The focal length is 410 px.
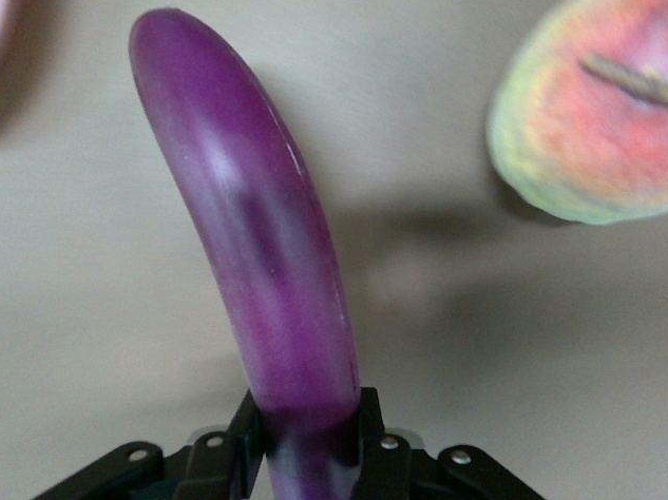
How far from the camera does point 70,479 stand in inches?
3.88

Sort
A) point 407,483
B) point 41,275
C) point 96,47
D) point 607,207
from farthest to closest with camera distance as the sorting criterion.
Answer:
point 41,275 > point 96,47 > point 607,207 > point 407,483

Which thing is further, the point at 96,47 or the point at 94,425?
the point at 94,425

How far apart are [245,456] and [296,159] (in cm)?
9.0

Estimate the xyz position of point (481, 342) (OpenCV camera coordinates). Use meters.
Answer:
(0.073, 0.046, 0.201)

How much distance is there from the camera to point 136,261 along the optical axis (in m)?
0.201

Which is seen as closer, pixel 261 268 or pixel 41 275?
pixel 261 268

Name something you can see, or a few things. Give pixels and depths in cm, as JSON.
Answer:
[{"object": "eggplant", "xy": [260, 238], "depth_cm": 10.9}, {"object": "peach", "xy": [587, 113], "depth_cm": 13.6}]

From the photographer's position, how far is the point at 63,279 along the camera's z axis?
0.668ft

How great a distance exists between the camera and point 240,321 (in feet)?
0.387

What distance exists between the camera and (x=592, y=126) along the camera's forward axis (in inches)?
5.39

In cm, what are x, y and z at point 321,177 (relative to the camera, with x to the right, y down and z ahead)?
(-0.6, -3.3, 18.9)

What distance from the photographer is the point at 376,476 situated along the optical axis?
0.315ft

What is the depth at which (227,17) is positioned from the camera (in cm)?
17.6

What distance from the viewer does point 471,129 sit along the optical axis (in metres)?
0.179

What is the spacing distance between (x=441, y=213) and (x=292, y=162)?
96 millimetres

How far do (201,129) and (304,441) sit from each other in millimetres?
95

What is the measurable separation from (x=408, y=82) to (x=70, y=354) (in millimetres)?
216
